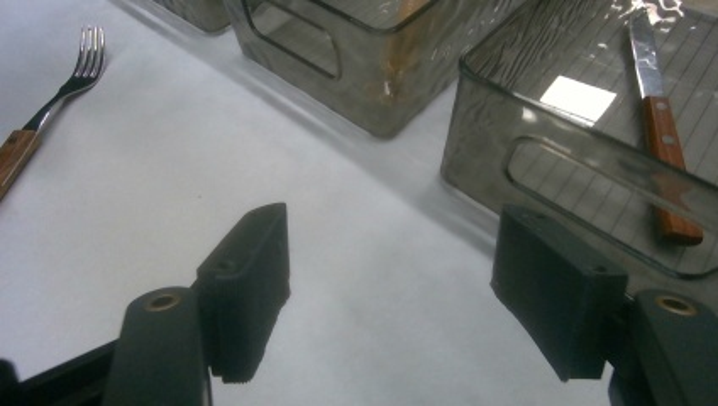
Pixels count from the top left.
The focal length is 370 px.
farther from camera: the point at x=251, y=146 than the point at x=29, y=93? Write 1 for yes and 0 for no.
0
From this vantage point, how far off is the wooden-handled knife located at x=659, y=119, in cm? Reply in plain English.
From where the picture was taken, the wooden-handled knife located at x=659, y=119 is about 20.8 cm away.
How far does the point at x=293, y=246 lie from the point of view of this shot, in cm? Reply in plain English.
As far as I can tell, the point at x=293, y=246 is 19.7 cm from the camera.
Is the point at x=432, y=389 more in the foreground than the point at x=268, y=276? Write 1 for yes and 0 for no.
0
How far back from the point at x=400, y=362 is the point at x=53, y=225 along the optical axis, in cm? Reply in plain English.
How much farther the point at x=53, y=225 is than the point at x=400, y=362 from the camera: 4.8 cm.
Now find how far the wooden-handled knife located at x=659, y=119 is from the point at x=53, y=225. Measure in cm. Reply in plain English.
The 3D distance between the point at x=53, y=225 and the wooden-handled knife located at x=659, y=119 comes to 35.4 cm.
